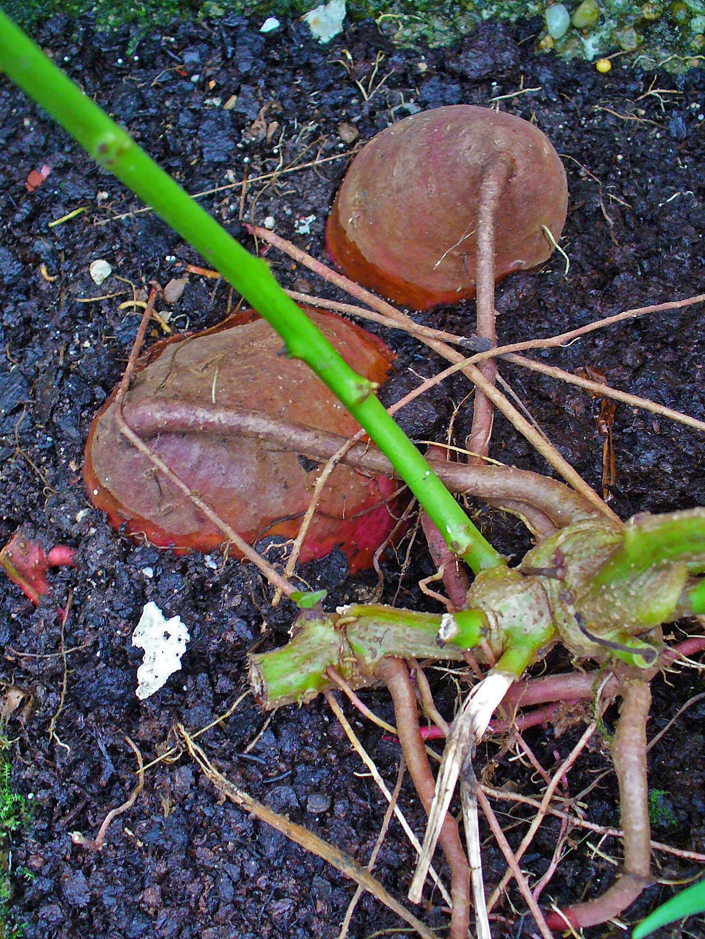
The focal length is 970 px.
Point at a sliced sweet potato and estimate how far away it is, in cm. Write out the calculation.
Location: (235, 459)
Edge pixels: (86, 445), (396, 484)
Size in pixels = √((396 - 86)² + (484 - 445)²) = 312 px
Real size ≈ 7.9 cm
Depth = focal length · real size / size in pixels = 970 · 7.9 / 312 = 24.6 cm
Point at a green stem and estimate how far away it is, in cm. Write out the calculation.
Location: (344, 651)
Edge pixels: (249, 677), (480, 613)
Size in pixels = √((480 - 249)² + (677 - 613)²) = 240 px
Real size ≈ 5.4 cm
Depth = focal length · real size / size in pixels = 970 · 5.4 / 240 = 21.8 cm
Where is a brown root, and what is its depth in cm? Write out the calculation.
Location: (629, 816)
Edge pixels: (605, 921), (646, 683)
Size in pixels = √((646 - 605)² + (921 - 683)²) = 242 px
Real size ≈ 5.1 cm
Depth = focal length · real size / size in pixels = 970 · 5.1 / 242 = 20.4 cm
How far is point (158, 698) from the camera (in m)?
0.253
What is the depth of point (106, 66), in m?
0.316
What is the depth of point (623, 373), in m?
0.278
